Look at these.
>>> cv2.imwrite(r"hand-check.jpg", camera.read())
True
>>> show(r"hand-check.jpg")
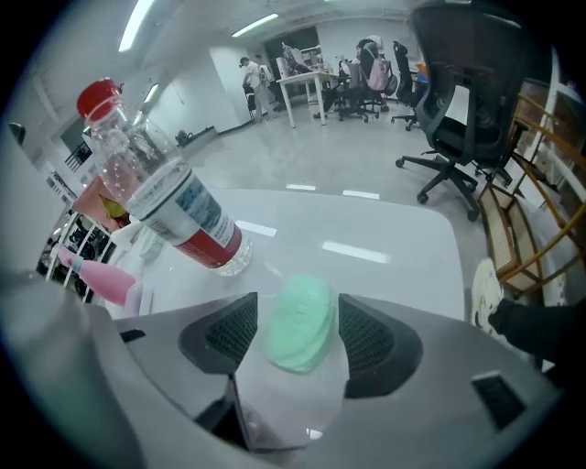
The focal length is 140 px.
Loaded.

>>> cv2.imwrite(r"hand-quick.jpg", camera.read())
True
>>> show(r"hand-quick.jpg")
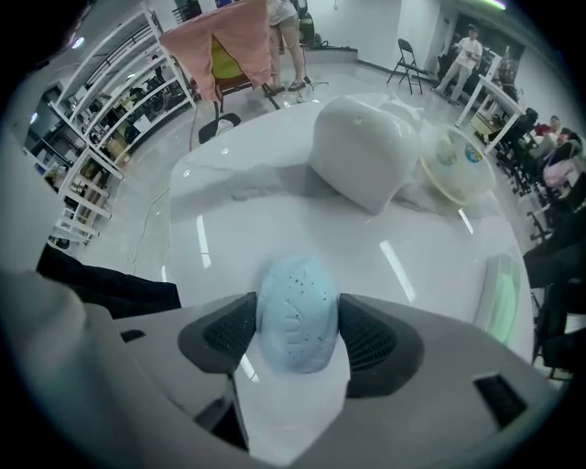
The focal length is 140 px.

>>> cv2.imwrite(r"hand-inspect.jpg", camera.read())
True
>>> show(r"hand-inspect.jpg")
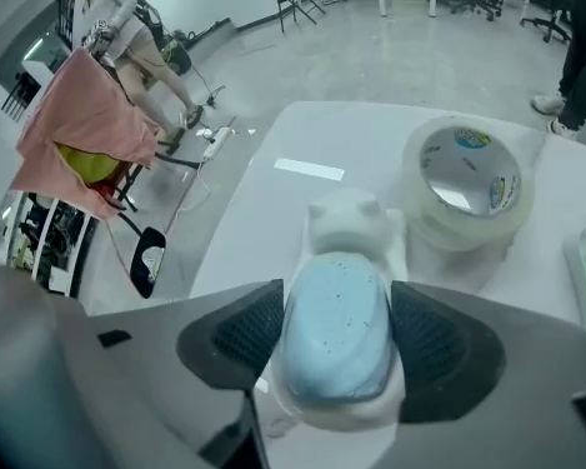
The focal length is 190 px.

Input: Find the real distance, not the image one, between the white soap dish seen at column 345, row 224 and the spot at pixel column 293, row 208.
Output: approximately 9.9 cm
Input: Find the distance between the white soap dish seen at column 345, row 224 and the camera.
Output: approximately 11.8 cm
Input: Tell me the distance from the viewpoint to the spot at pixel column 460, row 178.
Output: approximately 13.3 cm
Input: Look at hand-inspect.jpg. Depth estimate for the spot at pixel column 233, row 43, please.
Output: approximately 210.5 cm
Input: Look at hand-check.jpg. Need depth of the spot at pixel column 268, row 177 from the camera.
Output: approximately 112.9 cm
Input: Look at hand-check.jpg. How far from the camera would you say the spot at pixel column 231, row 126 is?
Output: approximately 318.7 cm
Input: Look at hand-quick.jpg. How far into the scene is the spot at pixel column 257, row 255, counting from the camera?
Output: approximately 12.5 cm
